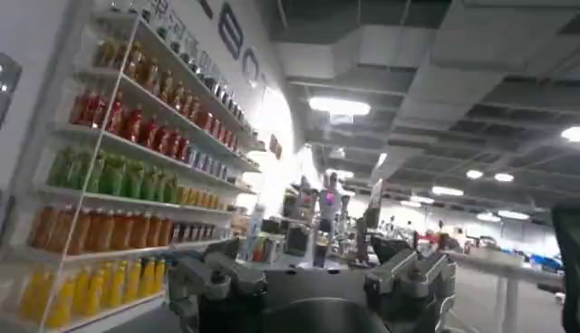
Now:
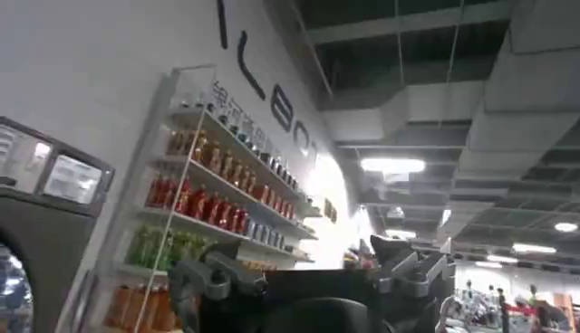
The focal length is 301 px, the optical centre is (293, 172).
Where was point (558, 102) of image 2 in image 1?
[492, 60]
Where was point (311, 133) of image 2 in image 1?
[261, 64]
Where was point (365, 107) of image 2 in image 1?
[319, 42]
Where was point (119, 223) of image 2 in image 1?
[37, 139]
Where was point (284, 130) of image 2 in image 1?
[232, 57]
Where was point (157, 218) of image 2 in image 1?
[84, 137]
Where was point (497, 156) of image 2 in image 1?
[433, 106]
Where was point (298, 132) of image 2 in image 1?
[247, 61]
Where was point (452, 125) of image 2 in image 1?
[399, 72]
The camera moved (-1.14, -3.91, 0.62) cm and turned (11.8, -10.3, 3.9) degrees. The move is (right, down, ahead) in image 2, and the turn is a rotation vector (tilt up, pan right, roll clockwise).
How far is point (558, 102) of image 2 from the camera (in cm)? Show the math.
Same point in image 1: (492, 60)
Lens distortion: small
With the camera's turn undone = (492, 60) rotated by (-11.8, 10.3, -3.9) degrees = (557, 100)
Parallax in y = 100 - 102 = -2 px, too small to triangulate
Estimated depth ≈ 355.5 cm
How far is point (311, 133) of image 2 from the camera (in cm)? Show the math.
Same point in image 1: (261, 64)
Lens distortion: small
With the camera's turn undone = (261, 64) rotated by (-11.8, 10.3, -3.9) degrees = (311, 131)
Parallax in y = 131 - 133 = -2 px, too small to triangulate
Estimated depth ≈ 463.1 cm
